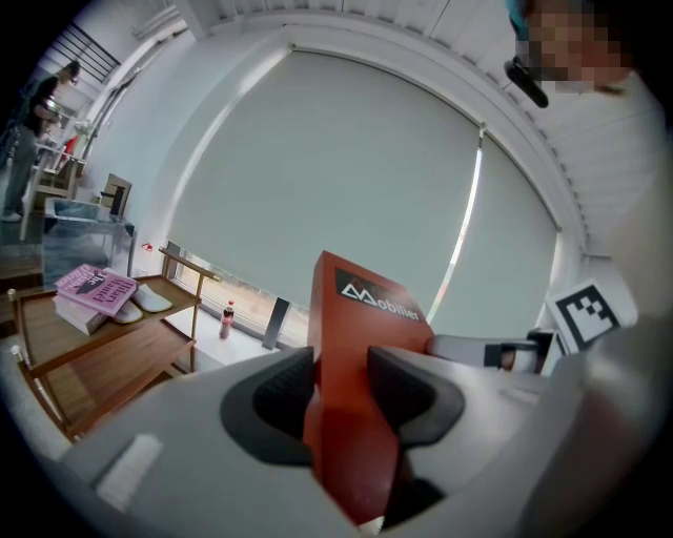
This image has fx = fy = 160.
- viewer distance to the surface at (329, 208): 762mm
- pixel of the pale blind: (346, 189)
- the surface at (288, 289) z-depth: 782mm
